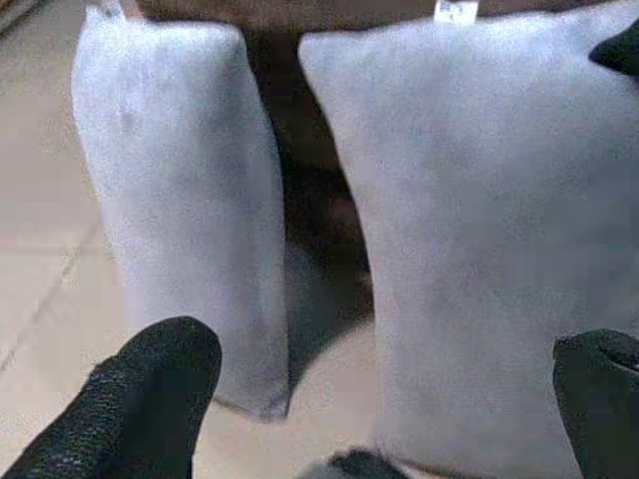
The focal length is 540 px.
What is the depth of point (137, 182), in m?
0.46
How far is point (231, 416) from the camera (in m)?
0.63
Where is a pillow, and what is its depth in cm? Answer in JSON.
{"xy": [170, 119], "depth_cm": 41.7}
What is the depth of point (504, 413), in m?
0.43
